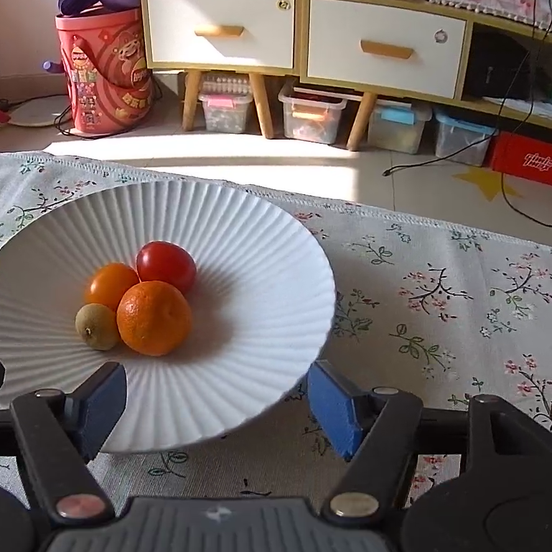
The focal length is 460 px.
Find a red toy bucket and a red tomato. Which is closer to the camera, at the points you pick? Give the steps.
Red toy bucket: at (104, 60), depth ≈ 110.8 cm
Red tomato: at (166, 262), depth ≈ 26.6 cm
Depths: 26.6 < 110.8
Closer to the camera: red tomato
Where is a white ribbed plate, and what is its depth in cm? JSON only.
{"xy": [263, 293], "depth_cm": 26.7}
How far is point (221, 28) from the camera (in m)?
0.979
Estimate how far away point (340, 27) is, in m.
0.900
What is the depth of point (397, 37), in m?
0.874
